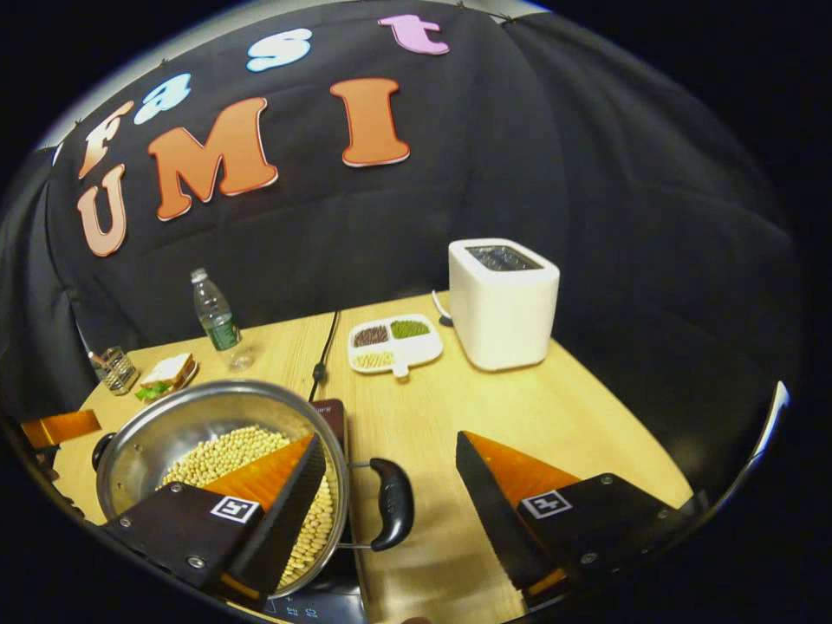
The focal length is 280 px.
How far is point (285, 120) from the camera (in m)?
0.47
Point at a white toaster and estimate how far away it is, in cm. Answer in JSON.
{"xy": [505, 280], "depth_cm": 29.1}
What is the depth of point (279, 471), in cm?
10.1
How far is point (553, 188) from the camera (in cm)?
60.6
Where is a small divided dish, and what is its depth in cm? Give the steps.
Location: (397, 341)
Opposite edges: (348, 354), (441, 339)
Apparent span = √((441 − 348)² + (354 − 339)²) = 94 px
Real span ≈ 15.8 cm
Depth = focal length × real span ÷ apparent span = 280 × 15.8 ÷ 94 = 47.1 cm
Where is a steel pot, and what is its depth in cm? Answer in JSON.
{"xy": [200, 412], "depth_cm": 25.6}
